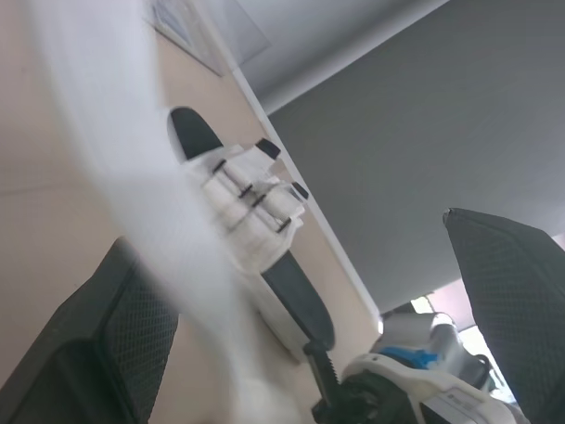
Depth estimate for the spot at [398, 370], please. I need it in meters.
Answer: It's roughly 0.220m from the lens.
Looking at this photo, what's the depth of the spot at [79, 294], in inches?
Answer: Depth: 2.6in.
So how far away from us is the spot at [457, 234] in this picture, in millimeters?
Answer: The camera is 94mm from the spot at [457, 234].
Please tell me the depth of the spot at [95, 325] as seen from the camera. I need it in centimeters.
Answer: Looks like 5.9cm.
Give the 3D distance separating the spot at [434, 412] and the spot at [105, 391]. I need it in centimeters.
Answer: The distance is about 16.8cm.
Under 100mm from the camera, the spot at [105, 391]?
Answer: yes
